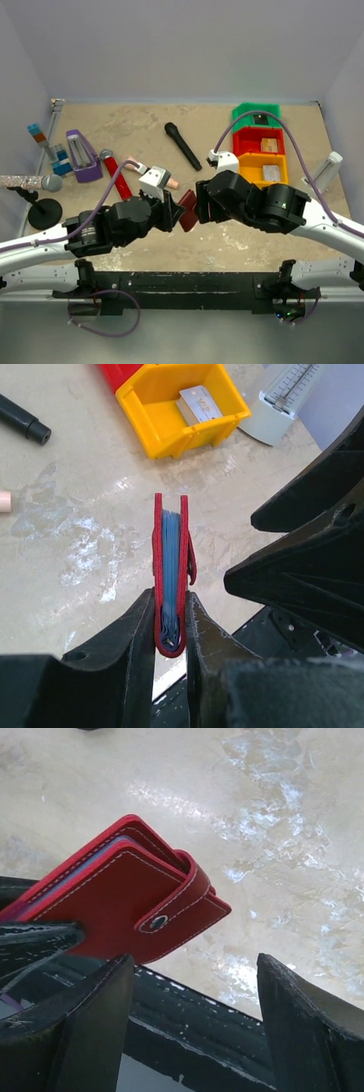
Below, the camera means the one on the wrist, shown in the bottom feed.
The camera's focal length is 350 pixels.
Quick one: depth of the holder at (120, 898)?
14.9 centimeters

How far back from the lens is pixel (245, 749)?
36.9 centimeters

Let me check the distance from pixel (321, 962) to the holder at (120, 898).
28.3 centimeters

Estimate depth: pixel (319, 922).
36.1 centimeters

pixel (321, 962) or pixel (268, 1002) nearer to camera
Pixel (268, 1002)

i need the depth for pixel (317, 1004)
8.8 centimeters

